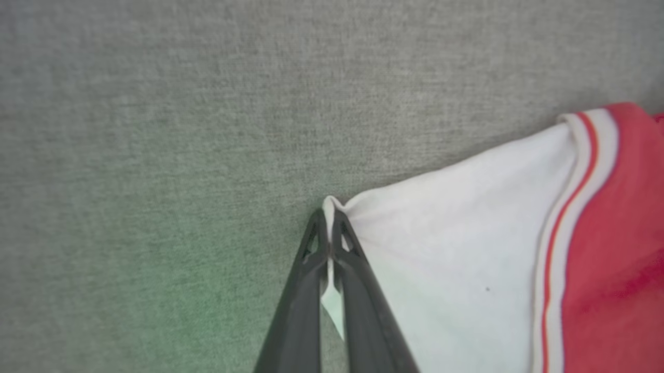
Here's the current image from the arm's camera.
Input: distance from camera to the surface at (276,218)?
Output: Close to 9.7 centimeters.
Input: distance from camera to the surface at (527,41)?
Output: Close to 10.5 centimeters.
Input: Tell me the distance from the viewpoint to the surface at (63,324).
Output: Looks like 8.8 centimeters.
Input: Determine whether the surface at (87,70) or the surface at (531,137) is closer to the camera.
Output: The surface at (87,70) is the nearer one.
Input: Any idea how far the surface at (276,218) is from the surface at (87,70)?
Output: The distance is about 7.5 centimeters.
